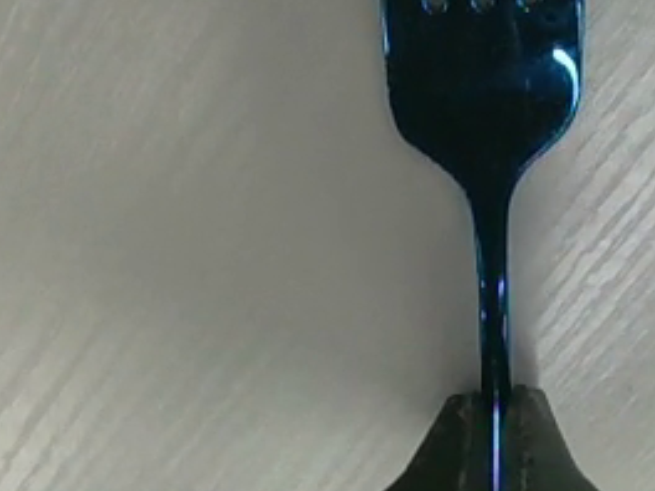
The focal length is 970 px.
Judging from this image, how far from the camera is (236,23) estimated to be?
118 mm

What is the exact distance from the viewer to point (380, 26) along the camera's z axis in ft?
0.38

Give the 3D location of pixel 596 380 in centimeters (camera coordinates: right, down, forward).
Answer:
(4.1, 2.0, 14.2)

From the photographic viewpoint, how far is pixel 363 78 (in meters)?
0.12

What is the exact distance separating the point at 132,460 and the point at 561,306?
0.07 m

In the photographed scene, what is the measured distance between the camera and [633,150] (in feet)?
0.40

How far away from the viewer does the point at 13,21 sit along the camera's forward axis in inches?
4.71

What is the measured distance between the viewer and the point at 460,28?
11.2 cm

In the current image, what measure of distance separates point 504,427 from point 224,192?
0.156 ft

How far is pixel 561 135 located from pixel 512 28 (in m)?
0.01

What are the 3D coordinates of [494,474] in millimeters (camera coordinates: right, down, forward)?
(19, 26, 109)

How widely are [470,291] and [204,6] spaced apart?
2.01 inches

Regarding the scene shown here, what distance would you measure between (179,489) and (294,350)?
0.03 metres

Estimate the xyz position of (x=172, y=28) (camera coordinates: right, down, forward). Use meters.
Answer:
(-0.018, -0.025, 0.119)

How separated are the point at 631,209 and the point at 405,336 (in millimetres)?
37

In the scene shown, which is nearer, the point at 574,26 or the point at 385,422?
the point at 574,26

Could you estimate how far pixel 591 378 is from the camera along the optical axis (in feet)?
0.47

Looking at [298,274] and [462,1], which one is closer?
[462,1]

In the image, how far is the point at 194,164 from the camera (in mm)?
128

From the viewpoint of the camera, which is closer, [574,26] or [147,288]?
[574,26]

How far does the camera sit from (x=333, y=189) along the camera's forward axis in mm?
128
